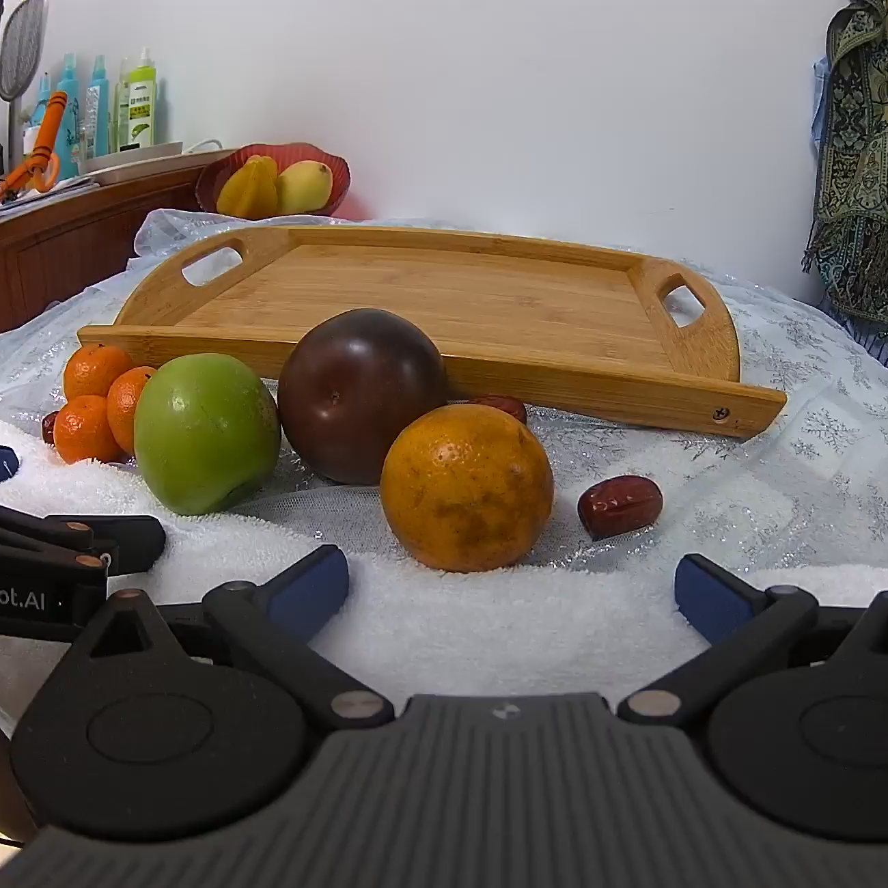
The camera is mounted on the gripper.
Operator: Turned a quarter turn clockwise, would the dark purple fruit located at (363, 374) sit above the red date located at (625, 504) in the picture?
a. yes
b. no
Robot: a
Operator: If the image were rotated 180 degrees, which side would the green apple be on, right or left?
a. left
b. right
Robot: b
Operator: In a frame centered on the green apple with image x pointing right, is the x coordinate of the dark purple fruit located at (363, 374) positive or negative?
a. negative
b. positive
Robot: b
